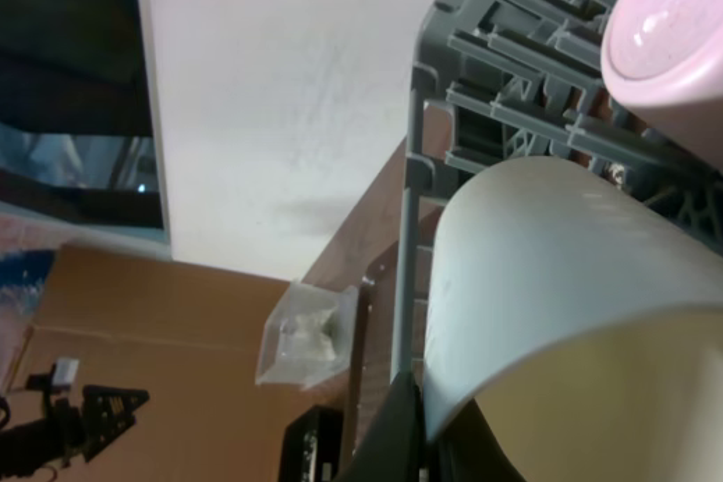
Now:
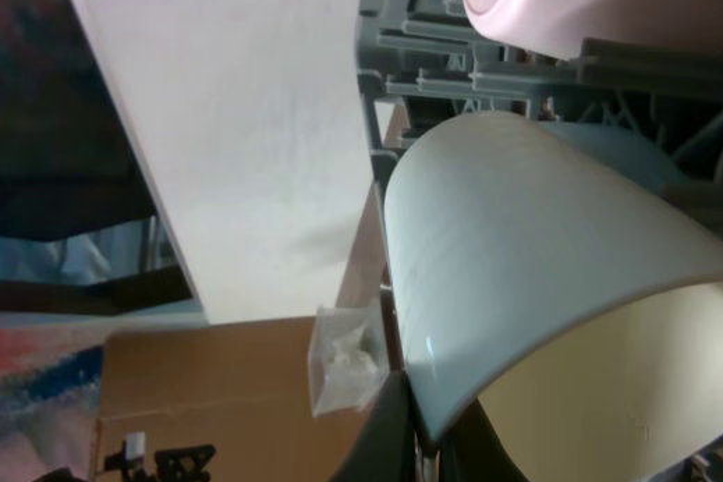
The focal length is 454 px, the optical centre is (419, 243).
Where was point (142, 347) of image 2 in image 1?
[97, 264]
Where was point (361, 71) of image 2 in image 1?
[418, 65]
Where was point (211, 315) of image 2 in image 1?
[176, 251]
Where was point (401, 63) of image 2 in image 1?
[462, 69]
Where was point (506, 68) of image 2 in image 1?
[607, 132]
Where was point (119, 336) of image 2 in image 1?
[75, 246]
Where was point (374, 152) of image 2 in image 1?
[411, 155]
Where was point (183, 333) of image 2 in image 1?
[143, 261]
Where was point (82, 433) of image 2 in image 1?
[9, 336]
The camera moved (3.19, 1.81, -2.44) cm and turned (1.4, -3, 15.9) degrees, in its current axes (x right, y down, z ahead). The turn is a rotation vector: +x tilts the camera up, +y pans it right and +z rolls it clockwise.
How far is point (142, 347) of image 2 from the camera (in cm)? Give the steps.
Match in image 1: (97, 264)
Lens distortion: small
With the camera's turn undone = (97, 264) rotated by (-1.4, 3, -15.9) degrees = (149, 356)
Shift in y = 356 - 347 = 9 px, too small to triangulate
Depth ≈ 122.0 cm
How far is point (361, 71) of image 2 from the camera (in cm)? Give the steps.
Match in image 1: (418, 65)
Lens distortion: small
With the camera's turn undone = (418, 65) rotated by (-1.4, 3, -15.9) degrees = (395, 82)
Shift in x = 395 - 361 = 34 px
Pixels from centre = 395 - 419 = -24 px
Depth = (focal length × move right - pixels from centre × move ahead) / shift = (454 × 3.19 - (-24) × (-2.44)) / 34 = (1448.26 - 58.56) / 34 = 1389.7 / 34 = 40.9 cm
